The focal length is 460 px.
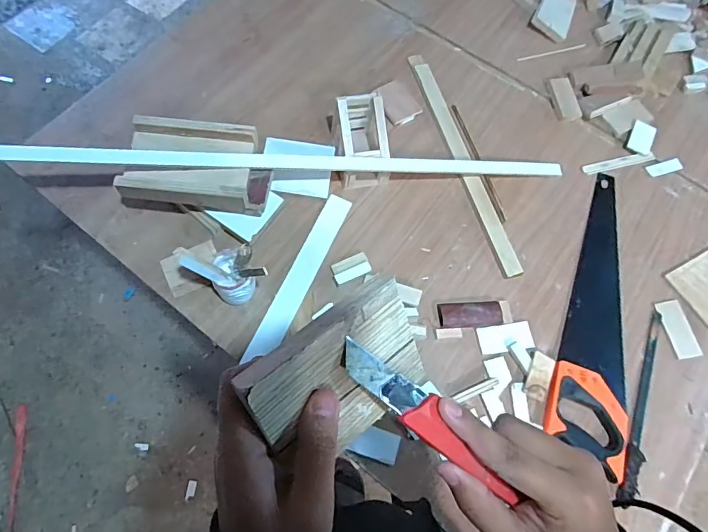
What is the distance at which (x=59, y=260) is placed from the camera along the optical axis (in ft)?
4.918

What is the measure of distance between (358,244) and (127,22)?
70.45 inches

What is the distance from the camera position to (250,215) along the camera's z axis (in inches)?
28.78

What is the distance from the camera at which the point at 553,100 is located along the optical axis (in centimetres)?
96.0

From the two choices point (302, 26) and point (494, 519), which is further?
point (302, 26)

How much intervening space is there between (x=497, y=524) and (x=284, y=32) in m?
0.978

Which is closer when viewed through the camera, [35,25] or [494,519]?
[494,519]

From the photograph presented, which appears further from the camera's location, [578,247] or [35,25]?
[35,25]

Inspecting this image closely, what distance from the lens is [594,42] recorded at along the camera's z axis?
1045 millimetres

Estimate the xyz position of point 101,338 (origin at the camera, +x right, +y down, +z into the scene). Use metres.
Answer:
(-0.806, 0.230, 1.388)

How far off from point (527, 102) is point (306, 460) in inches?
36.48

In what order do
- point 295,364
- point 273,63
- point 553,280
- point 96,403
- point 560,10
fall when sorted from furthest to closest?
point 96,403 > point 560,10 > point 273,63 > point 553,280 > point 295,364

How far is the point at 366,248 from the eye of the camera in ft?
2.645

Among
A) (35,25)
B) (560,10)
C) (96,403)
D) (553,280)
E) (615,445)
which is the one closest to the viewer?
(615,445)

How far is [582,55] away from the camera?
1.032 metres

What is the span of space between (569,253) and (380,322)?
670 mm

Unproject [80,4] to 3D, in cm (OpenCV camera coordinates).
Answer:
(-119.6, -113.6, 188.7)

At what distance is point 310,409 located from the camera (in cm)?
24.5

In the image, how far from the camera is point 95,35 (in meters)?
1.847

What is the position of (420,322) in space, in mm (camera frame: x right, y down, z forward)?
(105, 91, 747)

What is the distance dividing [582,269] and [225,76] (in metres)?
0.772

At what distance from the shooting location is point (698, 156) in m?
0.944

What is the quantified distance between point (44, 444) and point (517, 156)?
1473 mm
